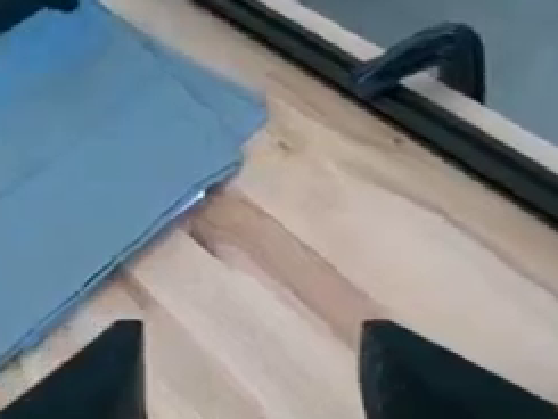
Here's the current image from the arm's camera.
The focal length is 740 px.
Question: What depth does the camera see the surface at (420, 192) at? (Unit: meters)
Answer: About 0.457 m.

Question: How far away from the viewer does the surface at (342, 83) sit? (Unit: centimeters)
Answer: Around 50.2 cm.

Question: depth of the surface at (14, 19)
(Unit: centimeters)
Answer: 43.5 cm or so.

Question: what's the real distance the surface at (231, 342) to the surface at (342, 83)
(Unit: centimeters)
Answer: Best guess: 19.0 cm.

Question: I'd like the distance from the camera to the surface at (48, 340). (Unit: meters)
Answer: It's about 0.454 m away.

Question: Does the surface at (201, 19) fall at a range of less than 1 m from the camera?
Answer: yes

